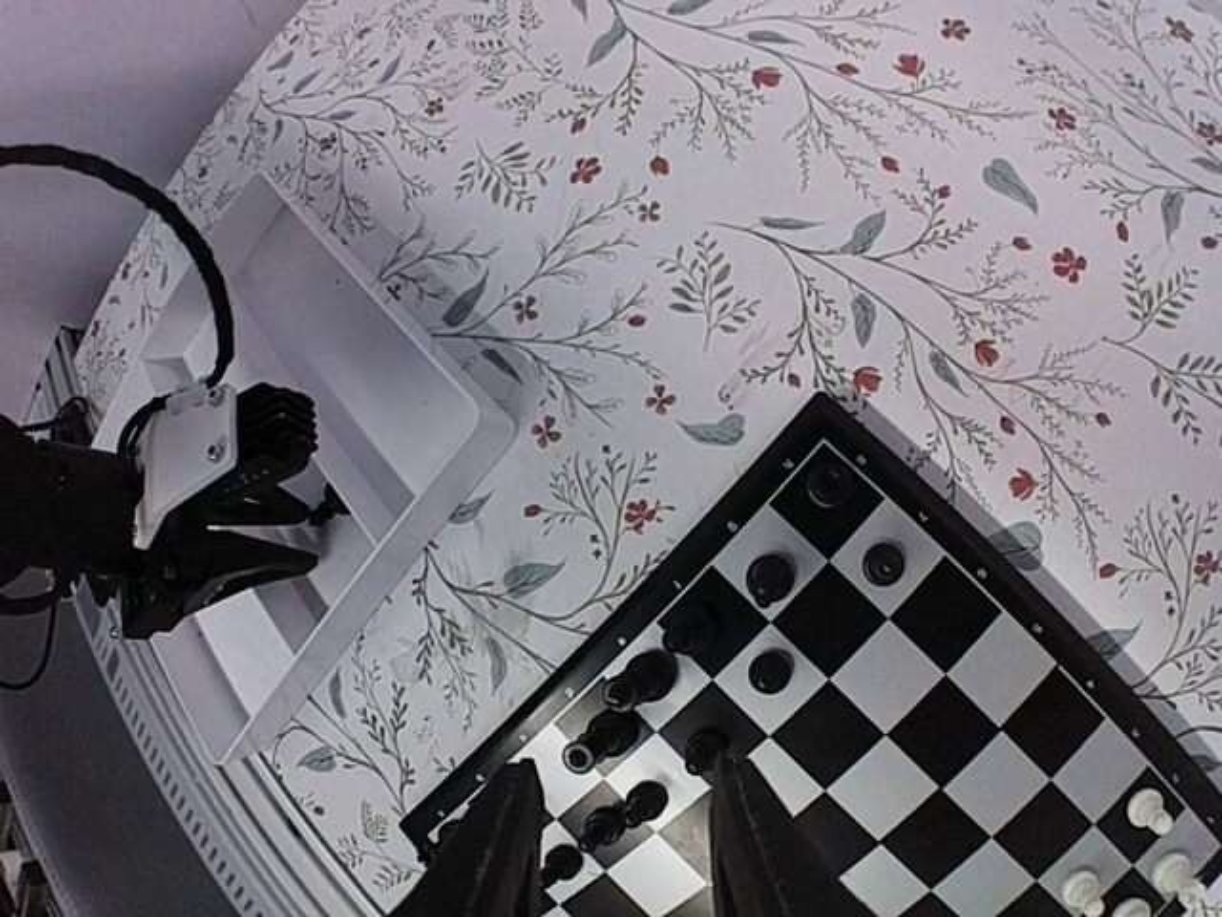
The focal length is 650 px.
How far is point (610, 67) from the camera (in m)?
0.317
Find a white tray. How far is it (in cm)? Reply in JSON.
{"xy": [413, 434], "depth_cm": 31.8}
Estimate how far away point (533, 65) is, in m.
0.335
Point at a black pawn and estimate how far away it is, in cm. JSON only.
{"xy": [646, 679], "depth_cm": 24.0}
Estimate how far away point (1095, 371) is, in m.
0.219
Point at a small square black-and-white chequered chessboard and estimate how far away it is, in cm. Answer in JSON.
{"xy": [951, 749], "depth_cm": 20.4}
